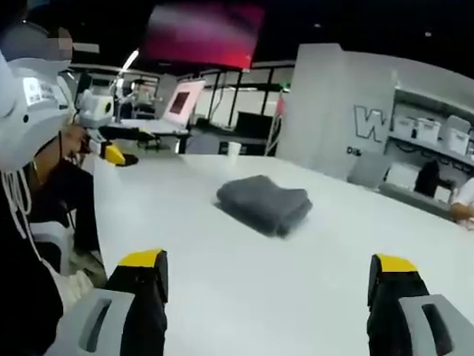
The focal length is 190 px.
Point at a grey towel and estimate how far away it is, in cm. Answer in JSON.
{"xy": [270, 208], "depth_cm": 39.9}
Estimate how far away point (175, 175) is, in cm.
58.6
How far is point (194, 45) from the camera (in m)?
0.695
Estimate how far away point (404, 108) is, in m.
2.081
